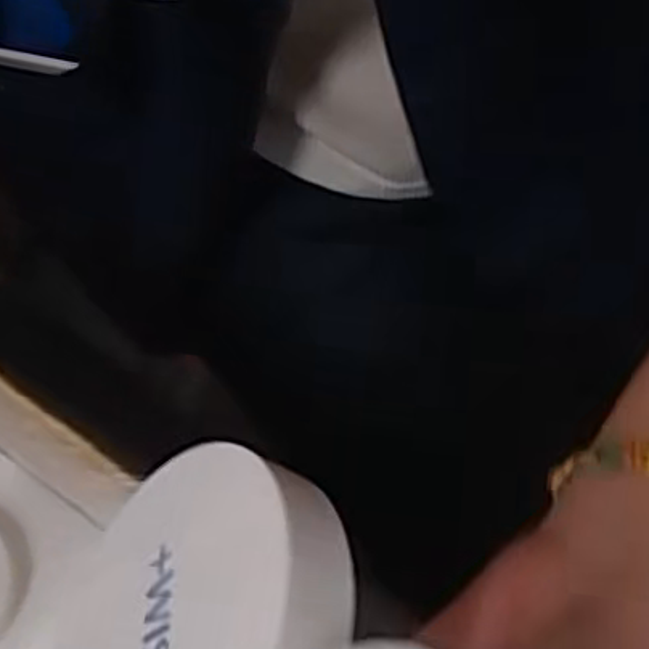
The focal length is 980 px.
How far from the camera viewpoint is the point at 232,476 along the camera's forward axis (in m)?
0.210

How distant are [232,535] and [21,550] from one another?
326mm

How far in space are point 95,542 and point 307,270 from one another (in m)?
0.171

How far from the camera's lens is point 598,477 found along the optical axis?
8.89 inches

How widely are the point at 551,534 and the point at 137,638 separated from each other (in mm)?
91

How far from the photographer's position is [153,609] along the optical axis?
0.209 m

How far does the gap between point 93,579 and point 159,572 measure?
11.91 inches

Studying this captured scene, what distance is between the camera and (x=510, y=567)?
21.6 cm

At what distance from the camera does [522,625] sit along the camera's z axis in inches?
8.07

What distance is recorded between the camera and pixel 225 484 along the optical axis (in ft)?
0.693

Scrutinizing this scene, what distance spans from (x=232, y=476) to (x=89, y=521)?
1.034 feet

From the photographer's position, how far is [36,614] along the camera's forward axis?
491 millimetres

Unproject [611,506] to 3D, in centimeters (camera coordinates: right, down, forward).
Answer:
(6.2, 3.9, 21.8)

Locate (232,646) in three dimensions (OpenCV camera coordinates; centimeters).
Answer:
(-1.7, 5.8, 18.6)

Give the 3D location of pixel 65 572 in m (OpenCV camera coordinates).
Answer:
(-0.127, 0.120, 0.497)

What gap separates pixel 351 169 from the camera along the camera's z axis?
467 millimetres

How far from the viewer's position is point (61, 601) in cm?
49.5

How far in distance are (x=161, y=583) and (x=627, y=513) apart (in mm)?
100
